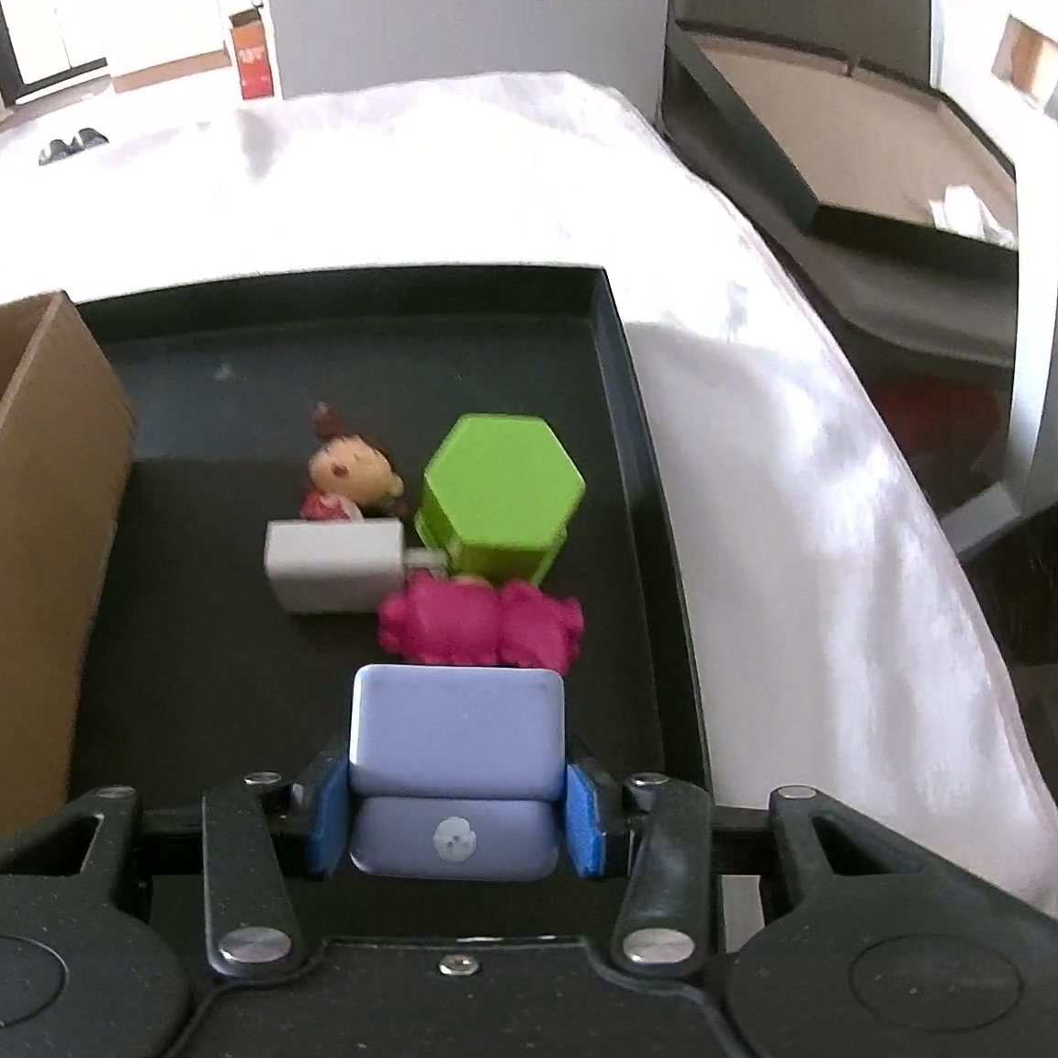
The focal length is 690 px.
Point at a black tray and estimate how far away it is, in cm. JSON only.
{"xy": [202, 684], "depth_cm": 23.9}
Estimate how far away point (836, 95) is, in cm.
53.0
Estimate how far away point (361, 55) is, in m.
1.221
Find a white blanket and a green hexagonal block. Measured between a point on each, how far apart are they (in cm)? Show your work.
White blanket: at (850, 664), depth ≈ 23.1 cm
Green hexagonal block: at (503, 489), depth ≈ 22.0 cm
Offset in the image plane ≈ 15.0 cm
Depth offset = 23.1 - 22.0 = 1.1 cm
Straight-line distance = sqrt(offset in the image plane^2 + depth offset^2) = sqrt(15.0^2 + 1.1^2) = 15.0 cm
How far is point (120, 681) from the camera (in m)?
0.238
